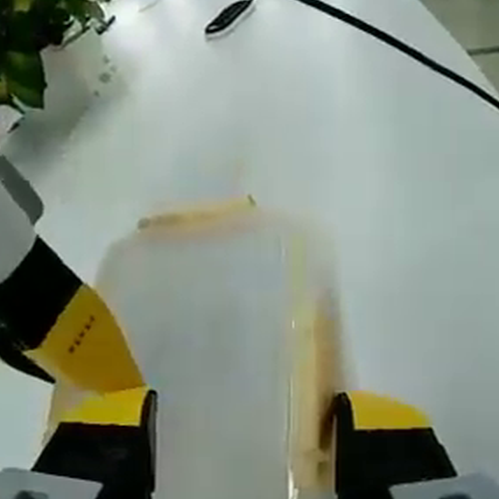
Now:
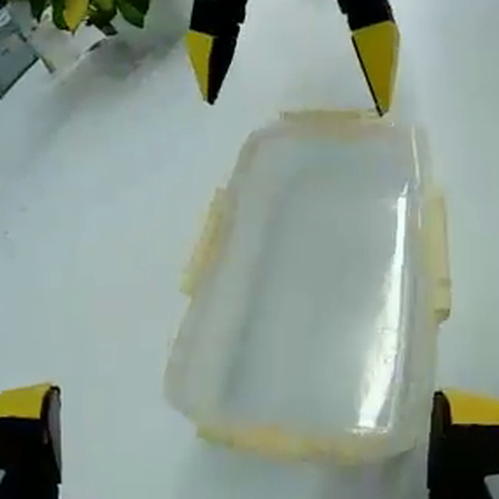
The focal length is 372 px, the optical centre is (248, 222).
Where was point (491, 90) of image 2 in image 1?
[414, 117]
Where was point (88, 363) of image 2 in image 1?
hidden
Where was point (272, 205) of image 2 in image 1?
[168, 314]
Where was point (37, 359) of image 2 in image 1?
out of view
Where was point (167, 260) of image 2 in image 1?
hidden
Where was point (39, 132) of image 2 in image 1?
out of view
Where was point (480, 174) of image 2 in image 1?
[408, 235]
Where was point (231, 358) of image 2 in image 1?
hidden
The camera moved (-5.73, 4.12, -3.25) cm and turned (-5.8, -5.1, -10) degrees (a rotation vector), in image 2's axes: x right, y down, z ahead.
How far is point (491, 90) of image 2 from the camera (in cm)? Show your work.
Same point in image 1: (414, 117)
Lens distortion: too large to triangulate
Estimated depth ≈ 27.7 cm
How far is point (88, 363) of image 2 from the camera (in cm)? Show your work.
Same point in image 1: hidden, so can't triangulate
Estimated depth ≈ 25.0 cm
